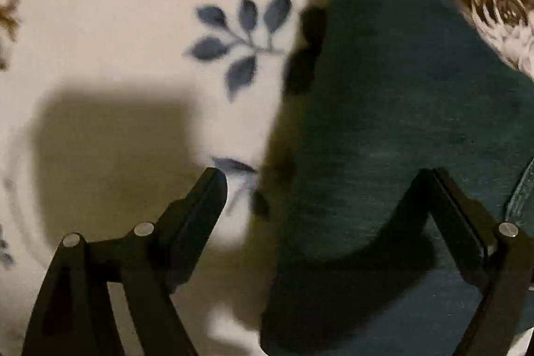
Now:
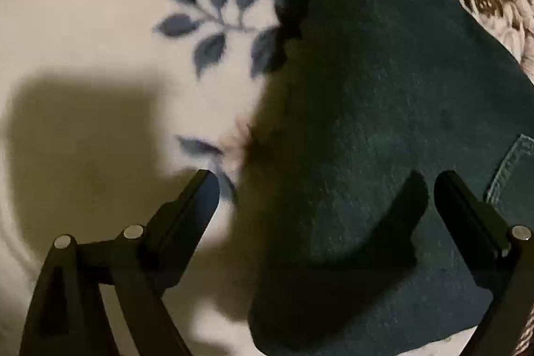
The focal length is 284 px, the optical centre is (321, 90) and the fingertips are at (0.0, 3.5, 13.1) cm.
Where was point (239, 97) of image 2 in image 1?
[271, 118]
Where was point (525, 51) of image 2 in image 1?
out of view
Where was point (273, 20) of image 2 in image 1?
[302, 42]
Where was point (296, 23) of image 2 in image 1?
[319, 43]
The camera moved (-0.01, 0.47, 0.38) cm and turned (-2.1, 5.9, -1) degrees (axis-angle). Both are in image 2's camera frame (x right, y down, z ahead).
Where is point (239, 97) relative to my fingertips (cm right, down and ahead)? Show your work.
In image 1: (271, 118)
Lens distortion: small
Corrected for the turn = (271, 118) rotated by (2.1, -5.9, 1) degrees = (240, 107)
Parallax in y = 107 - 97 = 10 px
Pixels from centre = 107 - 90 = 17 px
Depth = (focal length * move down - pixels from centre * move ahead) / parallax = (284 * 0.47 - 17 * 0.38) / 10 = (133.48 - 6.46) / 10 = 127.02 / 10 = 12.7 cm
Right of the camera = (x - centre x) * depth / focal length = (239 - 321) * 12.7 / 284 = -3.7 cm
Down from the camera = (y - centre y) * depth / focal length = (97 - 90) * 12.7 / 284 = 0.3 cm
Offset = (right, down, depth) - fingertips = (-3.7, 0.3, 12.7) - (0.0, 3.5, 13.1) = (-3.7, -3.2, -0.4) cm
Would closing now pinch that exact spot? no
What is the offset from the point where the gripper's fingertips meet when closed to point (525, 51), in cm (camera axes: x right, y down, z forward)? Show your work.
In image 1: out of view, so can't triangulate
Depth: about 22.8 cm
Right of the camera: about 20.4 cm
Down from the camera: about -3.9 cm
Offset = (right, down, depth) - fingertips = (20.4, -3.9, 22.8) - (0.0, 3.5, 13.1) = (20.4, -7.4, 9.7) cm
Would closing now pinch that exact spot? no
